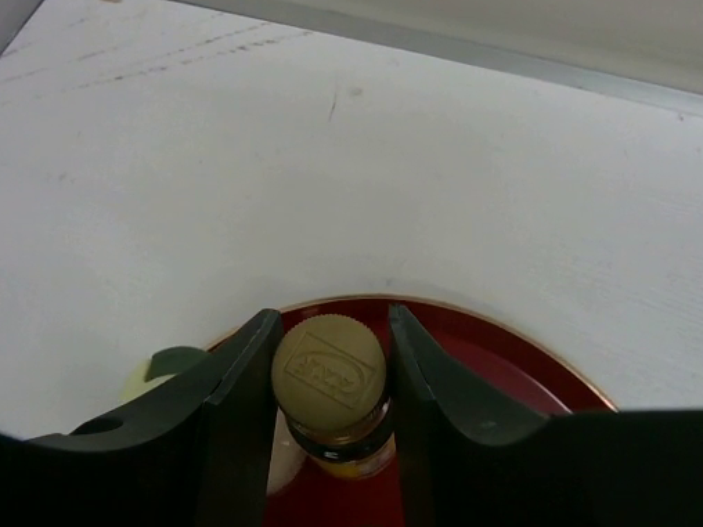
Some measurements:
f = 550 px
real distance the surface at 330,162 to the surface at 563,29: 18.7 cm
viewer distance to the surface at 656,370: 29.0 cm
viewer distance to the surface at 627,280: 31.0 cm
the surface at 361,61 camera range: 39.6 cm
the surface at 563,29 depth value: 36.9 cm
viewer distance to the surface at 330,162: 36.5 cm
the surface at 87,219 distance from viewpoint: 37.1 cm
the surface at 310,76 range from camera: 39.6 cm
